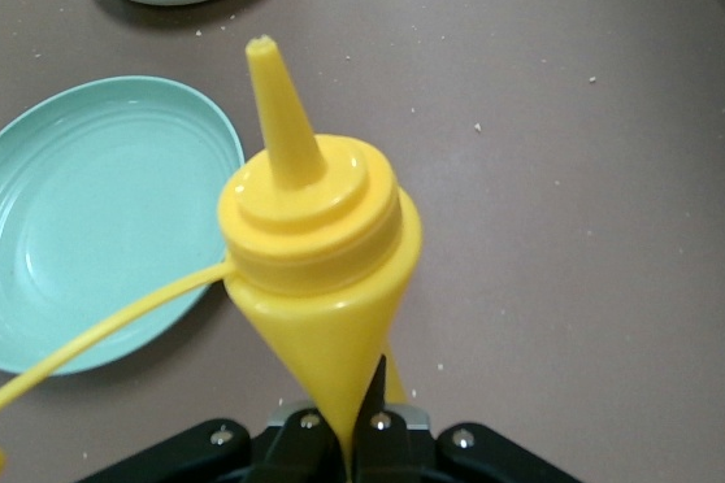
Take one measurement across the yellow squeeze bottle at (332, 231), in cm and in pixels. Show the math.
Actual size ≈ 4.0 cm
Edge pixels: (234, 300), (398, 187)
Size in the image = √((398 - 234)² + (300 - 187)²) = 199 px
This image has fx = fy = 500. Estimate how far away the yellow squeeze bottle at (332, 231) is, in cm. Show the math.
Depth = focal length · actual size / size in the image = 500 · 4.0 / 199 = 10.1 cm
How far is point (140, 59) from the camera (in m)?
0.39
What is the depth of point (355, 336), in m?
0.11
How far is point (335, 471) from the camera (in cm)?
12.2
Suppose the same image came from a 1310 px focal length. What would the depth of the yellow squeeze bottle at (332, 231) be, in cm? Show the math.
Depth = focal length · actual size / size in the image = 1310 · 4.0 / 199 = 26.3 cm
